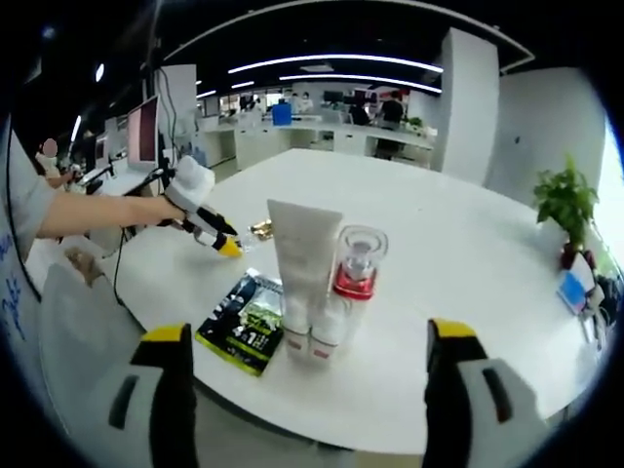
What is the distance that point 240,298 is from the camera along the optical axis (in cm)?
29.1

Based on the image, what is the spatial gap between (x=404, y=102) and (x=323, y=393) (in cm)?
562.2

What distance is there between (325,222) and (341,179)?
0.609m

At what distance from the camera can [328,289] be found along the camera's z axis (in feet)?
0.564

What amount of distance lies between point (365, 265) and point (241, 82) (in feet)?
21.105

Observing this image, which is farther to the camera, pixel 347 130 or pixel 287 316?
pixel 347 130

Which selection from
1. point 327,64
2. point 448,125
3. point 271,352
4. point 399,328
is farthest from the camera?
point 327,64

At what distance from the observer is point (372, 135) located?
2.099 meters

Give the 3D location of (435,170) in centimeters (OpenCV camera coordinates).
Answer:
(172.8, -85.2, 230.2)

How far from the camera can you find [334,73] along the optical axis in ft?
13.350

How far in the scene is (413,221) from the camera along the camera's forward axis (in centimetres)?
48.2

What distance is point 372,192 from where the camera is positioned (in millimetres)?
630

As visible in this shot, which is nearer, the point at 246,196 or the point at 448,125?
the point at 246,196

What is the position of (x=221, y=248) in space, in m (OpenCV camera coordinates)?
(-0.152, 0.027, 0.338)

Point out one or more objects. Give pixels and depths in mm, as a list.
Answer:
- worktop (468, 253): 371 mm
- upright white tube (304, 280): 174 mm
- pump bottle (344, 292): 159 mm

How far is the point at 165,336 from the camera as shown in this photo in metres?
0.074

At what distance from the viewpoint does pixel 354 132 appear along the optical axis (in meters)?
2.098

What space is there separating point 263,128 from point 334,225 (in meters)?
2.813
